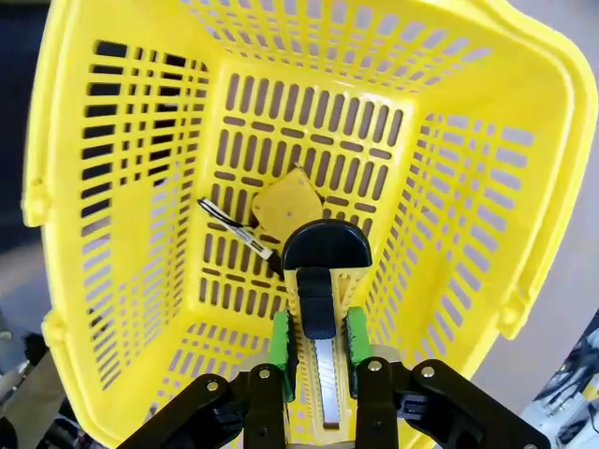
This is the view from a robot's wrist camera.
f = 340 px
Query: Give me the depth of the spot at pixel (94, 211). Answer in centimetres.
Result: 17.9 centimetres
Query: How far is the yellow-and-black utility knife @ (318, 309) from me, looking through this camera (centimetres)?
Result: 13.0 centimetres
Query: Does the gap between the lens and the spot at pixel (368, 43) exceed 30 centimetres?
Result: no
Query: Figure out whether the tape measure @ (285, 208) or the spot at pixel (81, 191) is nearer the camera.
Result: the spot at pixel (81, 191)
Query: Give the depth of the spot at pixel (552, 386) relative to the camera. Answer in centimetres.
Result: 56.0 centimetres
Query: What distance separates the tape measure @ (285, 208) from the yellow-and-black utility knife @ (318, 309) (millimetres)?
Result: 180 millimetres
